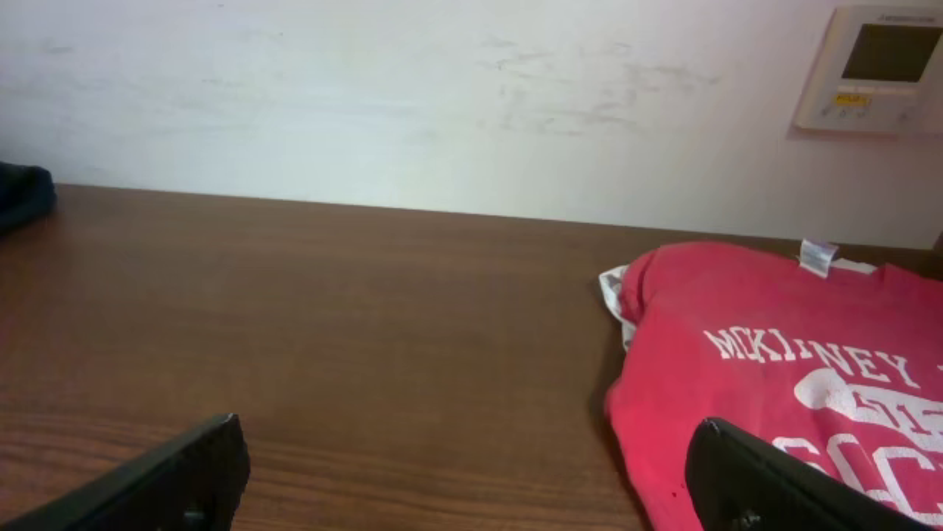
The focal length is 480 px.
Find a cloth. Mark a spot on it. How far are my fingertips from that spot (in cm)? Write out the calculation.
Where the fingertips would meet: at (466, 439), depth ≈ 9.5 cm
Cloth: at (27, 191), depth ≈ 52.6 cm
Forward = object depth − fingertip depth = 52.6 − 9.5 = 43.1 cm
Right of the fingertips ≈ -48.9 cm
Down from the fingertips ≈ -11.5 cm
Distance = √(forward² + right² + down²) = √(43.1² + (-48.9)² + (-11.5)²) = 66.2 cm
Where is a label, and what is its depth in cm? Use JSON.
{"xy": [817, 252], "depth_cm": 53.5}
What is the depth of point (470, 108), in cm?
56.9
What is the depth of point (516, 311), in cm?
43.9
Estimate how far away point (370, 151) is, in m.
0.60
